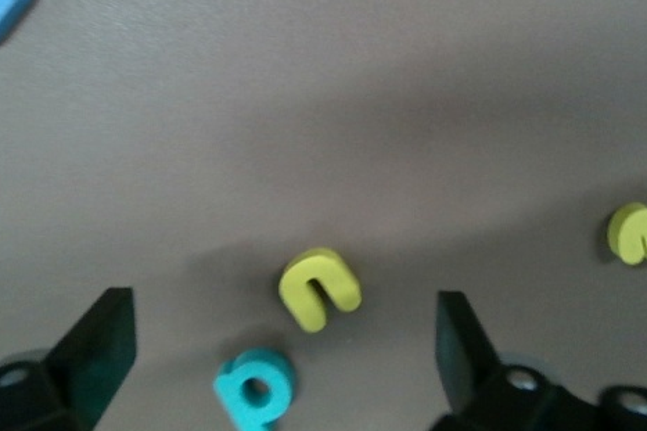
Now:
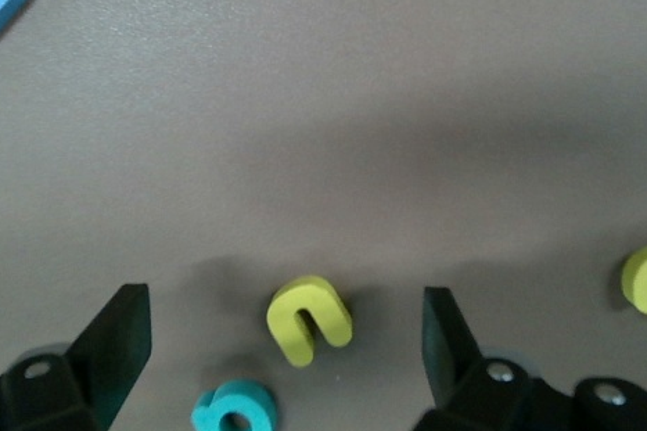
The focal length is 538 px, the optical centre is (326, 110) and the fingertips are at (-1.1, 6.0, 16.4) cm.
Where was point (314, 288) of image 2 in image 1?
[323, 258]
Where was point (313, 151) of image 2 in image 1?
[315, 130]
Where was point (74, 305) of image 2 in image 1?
[94, 290]
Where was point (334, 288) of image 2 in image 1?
[342, 258]
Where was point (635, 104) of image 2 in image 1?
[614, 71]
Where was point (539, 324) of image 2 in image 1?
[534, 281]
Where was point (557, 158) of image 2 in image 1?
[545, 125]
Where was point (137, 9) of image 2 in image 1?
[139, 3]
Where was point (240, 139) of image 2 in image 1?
[245, 122]
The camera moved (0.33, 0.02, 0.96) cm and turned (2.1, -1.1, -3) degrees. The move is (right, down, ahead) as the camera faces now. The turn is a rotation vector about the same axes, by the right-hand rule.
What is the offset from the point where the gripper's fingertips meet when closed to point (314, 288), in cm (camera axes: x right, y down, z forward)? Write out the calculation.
In image 1: (323, 258)
Lens distortion: small
Corrected for the turn = (323, 258) rotated by (-2.1, 1.1, 3) degrees = (325, 279)
Parallax in x = 325 - 314 = 11 px
Pixels from centre = 325 - 326 = -1 px
Depth = (focal length * move right - pixels from centre * move ahead) / parallax = (538 * 0.33 - (-1) * 0.96) / 11 = (177.54 - (-0.96)) / 11 = 178.5 / 11 = 16.2 cm
Right of the camera = (x - centre x) * depth / focal length = (314 - 326) * 16.2 / 538 = -0.4 cm
Down from the camera = (y - centre y) * depth / focal length = (288 - 110) * 16.2 / 538 = 5.4 cm
From the fingertips = (right, down, depth) - fingertips = (-0.4, 5.4, 16.2) - (-1.1, 6.0, 16.4) = (0.7, -0.6, -0.2) cm
Between the fingers? yes
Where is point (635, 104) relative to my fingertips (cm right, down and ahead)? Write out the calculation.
In image 1: (614, 71)
Lens distortion: small
Corrected for the turn = (614, 71) rotated by (-2.1, 1.1, 3) degrees = (628, 106)
Parallax in x = 628 - 635 = -7 px, too small to triangulate
Estimated depth: about 16.6 cm
Right of the camera = (x - centre x) * depth / focal length = (635 - 326) * 16.6 / 538 = 9.5 cm
Down from the camera = (y - centre y) * depth / focal length = (104 - 110) * 16.6 / 538 = -0.2 cm
From the fingertips = (right, down, depth) - fingertips = (9.5, -0.2, 16.6) - (-1.1, 6.0, 16.4) = (10.6, -6.2, 0.2) cm
Between the fingers? no
